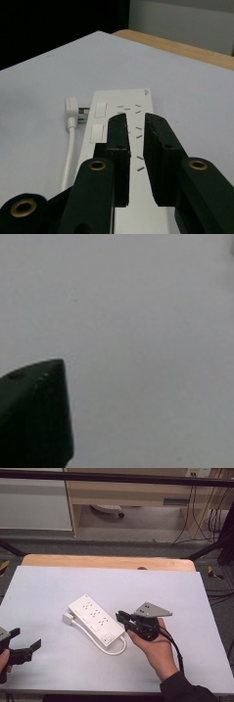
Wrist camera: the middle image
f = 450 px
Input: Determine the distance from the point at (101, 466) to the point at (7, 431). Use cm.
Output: 10.3 centimeters
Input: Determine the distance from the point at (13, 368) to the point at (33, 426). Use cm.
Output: 13.2 centimeters
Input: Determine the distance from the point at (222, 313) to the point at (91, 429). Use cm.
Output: 9.3 centimeters
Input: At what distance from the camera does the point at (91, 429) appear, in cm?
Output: 18.5 centimeters
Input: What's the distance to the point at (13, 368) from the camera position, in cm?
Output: 21.1 centimeters
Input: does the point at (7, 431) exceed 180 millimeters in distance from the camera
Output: no
